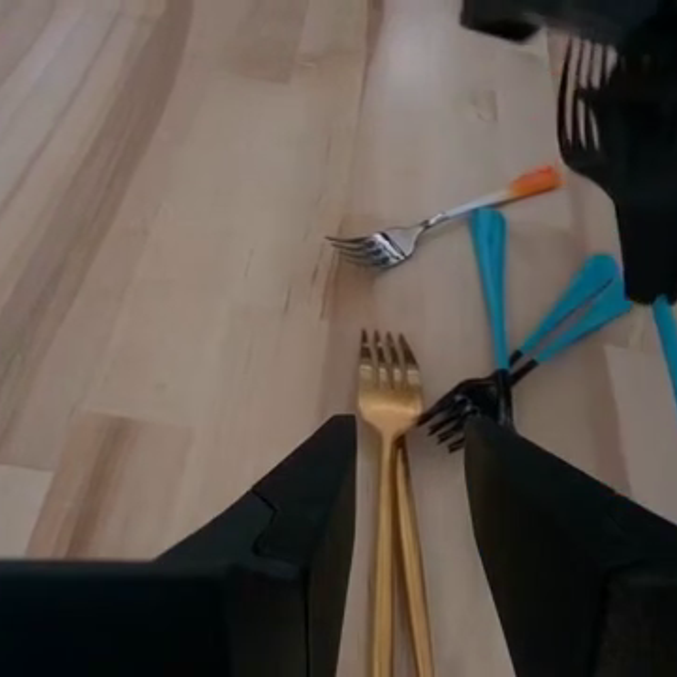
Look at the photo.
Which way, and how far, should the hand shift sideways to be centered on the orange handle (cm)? right: 9.7 cm
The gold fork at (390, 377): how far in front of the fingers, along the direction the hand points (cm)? 13.7 cm
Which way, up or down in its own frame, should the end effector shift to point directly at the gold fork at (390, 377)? down
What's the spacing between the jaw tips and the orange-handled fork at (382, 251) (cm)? 21.4 cm
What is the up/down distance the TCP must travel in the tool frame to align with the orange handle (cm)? up: 2.3 cm
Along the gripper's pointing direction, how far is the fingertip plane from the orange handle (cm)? 28.6 cm
